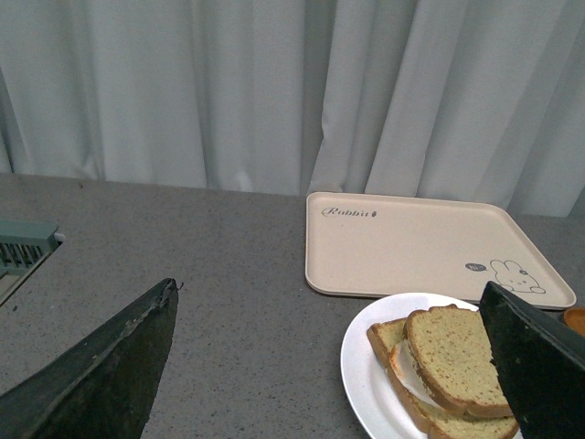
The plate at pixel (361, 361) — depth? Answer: 37.5 cm.
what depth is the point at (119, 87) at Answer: 60.7 cm.
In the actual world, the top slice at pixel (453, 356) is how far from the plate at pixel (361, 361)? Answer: 9.0 cm.
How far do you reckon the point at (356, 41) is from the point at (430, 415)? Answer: 49.1 cm.
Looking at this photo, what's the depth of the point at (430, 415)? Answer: 33.2 cm.
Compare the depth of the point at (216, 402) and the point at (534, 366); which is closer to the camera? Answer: The point at (534, 366).
